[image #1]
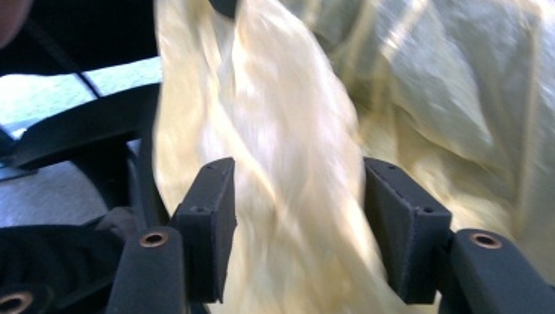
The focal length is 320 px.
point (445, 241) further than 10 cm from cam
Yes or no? no
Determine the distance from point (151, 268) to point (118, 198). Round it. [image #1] 57 cm
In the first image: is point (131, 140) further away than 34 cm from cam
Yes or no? yes
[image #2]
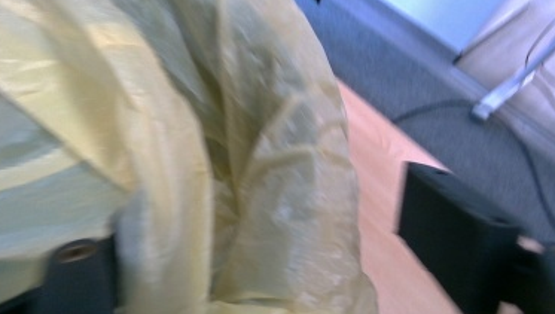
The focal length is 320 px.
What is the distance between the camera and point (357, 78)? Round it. 146 cm
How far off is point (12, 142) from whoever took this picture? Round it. 19 cm
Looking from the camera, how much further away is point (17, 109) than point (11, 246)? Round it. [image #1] 94 cm
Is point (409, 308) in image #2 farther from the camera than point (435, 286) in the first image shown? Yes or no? yes
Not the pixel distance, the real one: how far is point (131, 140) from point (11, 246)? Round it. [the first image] 20 cm
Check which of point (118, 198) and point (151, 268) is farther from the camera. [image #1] point (118, 198)
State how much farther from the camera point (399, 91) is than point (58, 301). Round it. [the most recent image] 141 cm
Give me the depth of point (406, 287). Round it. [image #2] 37 cm
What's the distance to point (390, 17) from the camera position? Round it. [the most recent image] 174 cm
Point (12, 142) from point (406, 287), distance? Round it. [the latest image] 39 cm
